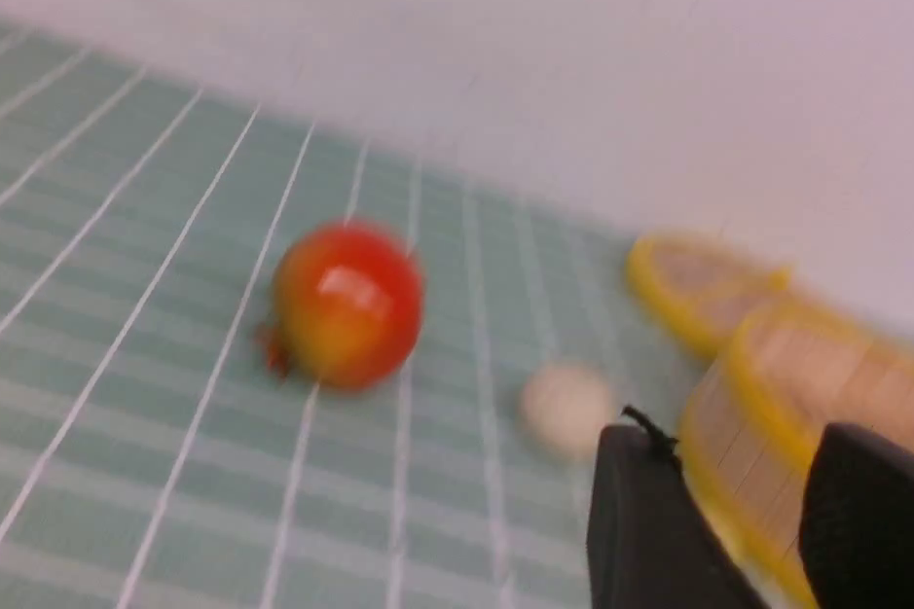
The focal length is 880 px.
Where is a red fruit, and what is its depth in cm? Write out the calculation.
Location: (348, 286)
Endpoints: (334, 386), (360, 224)
Apparent size = sqrt((360 - 334)^2 + (386 - 224)^2) = 164 px
True size ≈ 8.0 cm
Distance from the camera = focal length * true size / apparent size = 880 * 8.0 / 164 = 42.9 cm
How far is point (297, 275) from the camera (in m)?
0.413
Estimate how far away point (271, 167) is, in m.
0.668
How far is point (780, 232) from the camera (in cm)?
71.4
